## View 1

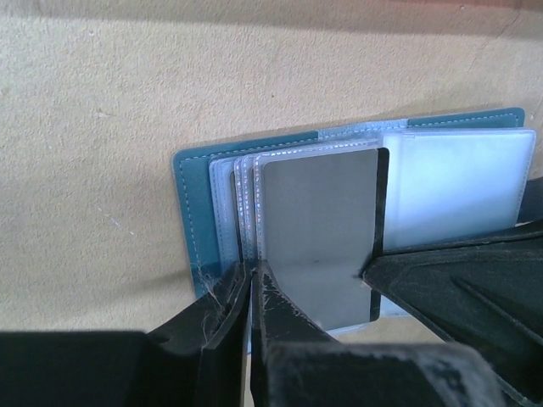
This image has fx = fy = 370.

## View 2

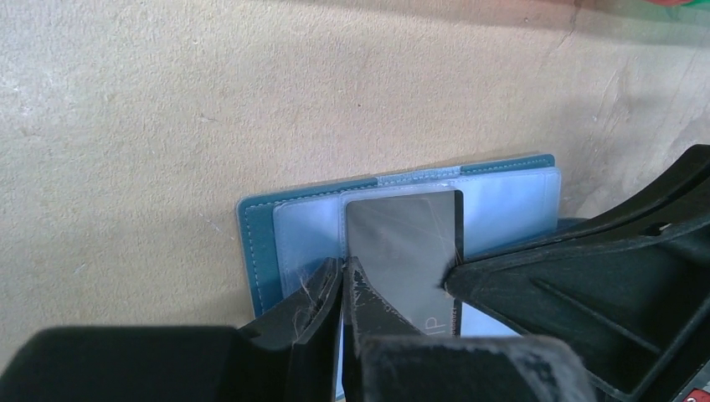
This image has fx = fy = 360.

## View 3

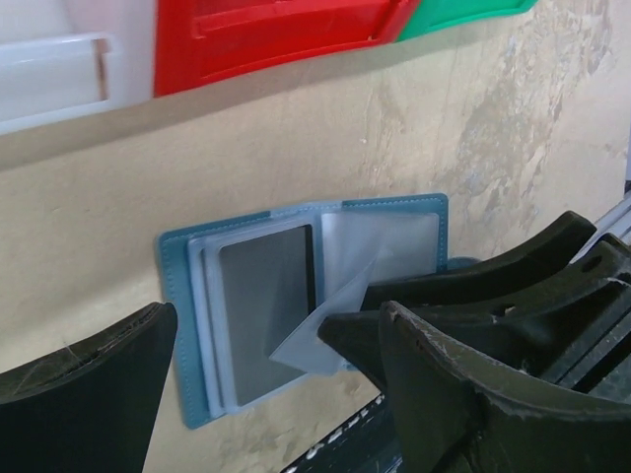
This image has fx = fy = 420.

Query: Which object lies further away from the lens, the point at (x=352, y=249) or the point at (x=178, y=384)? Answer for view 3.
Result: The point at (x=352, y=249).
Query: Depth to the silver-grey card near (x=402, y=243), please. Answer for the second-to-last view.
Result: 0.160 metres.
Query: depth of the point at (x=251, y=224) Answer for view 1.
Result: 0.148 metres.
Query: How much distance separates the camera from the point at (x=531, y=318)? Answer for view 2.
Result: 0.154 metres.
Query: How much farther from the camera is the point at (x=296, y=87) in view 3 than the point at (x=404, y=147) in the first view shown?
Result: 0.058 metres.
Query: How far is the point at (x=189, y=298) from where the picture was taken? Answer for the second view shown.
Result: 0.135 metres.
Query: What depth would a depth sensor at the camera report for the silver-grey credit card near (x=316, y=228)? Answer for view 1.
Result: 0.156 metres.
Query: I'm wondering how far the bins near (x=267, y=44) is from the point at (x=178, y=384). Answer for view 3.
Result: 0.156 metres.
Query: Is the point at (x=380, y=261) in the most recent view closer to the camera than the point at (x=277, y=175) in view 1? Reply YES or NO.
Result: NO.
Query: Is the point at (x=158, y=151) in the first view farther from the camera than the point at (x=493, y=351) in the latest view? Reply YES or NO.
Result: NO.
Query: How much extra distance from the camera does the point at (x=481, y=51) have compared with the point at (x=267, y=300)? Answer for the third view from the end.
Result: 0.072 metres.
